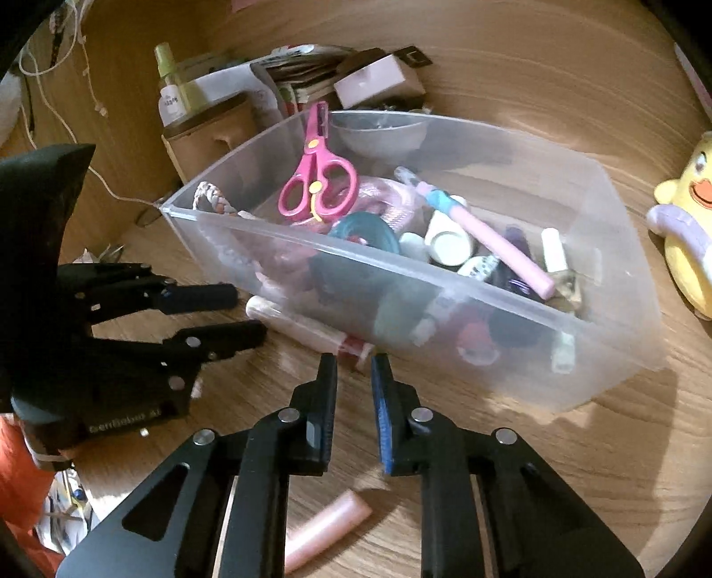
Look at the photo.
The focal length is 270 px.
Query: how much behind the spot at (546, 454) is the spot at (120, 250)
Result: Approximately 18.2cm
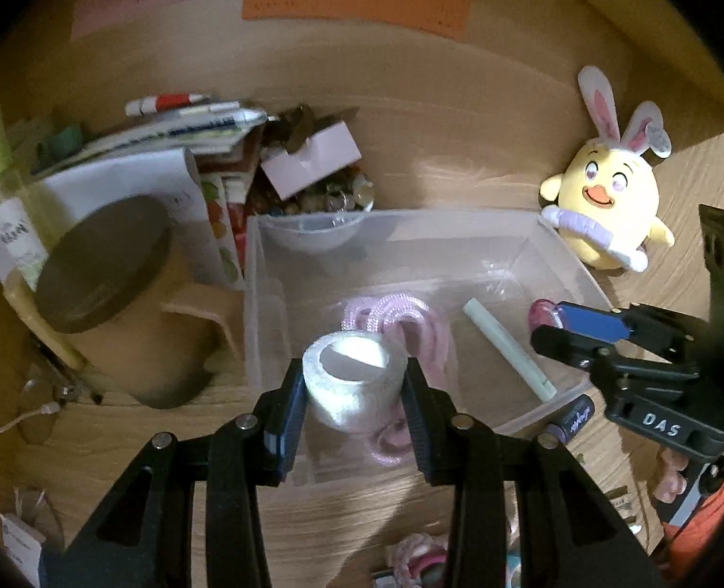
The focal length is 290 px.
Query: how much behind the spot at (277, 433) is the spot at (423, 128)
Result: Approximately 19.7cm
